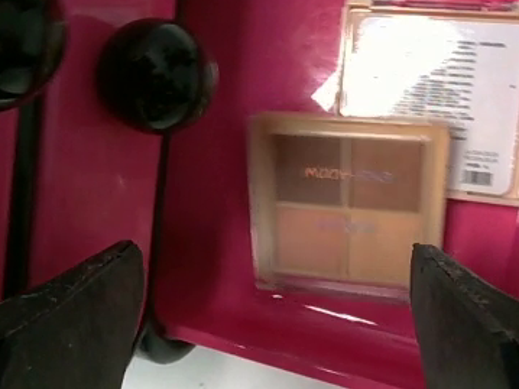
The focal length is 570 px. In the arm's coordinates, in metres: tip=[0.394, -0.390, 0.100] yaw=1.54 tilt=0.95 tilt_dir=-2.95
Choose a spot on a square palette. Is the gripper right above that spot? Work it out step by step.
Square palette: at (349, 193)
Where the gripper would land: (329, 243)
Offset right in the picture ≈ 0.007 m
Offset up in the picture ≈ 0.018 m
Picture right, in the arm's axes = (cos(yaw), sin(yaw)) = (cos(1.54), sin(1.54)) = (0.031, 1.000)
Picture up, in the arm's axes = (-sin(yaw), cos(yaw)) = (-1.000, 0.031)
Move = offset right * picture right + offset up * picture up = 0.007 * (0.031, 1.000) + 0.018 * (-1.000, 0.031) = (-0.018, 0.008) m
Goal = tip + move = (0.394, -0.390) + (-0.018, 0.008) = (0.376, -0.382) m
Distance to move = sqrt((-0.018)^2 + 0.008^2) = 0.01970 m
Lined up (within 0.02 m)? 0.01970 < 0.02, so yes
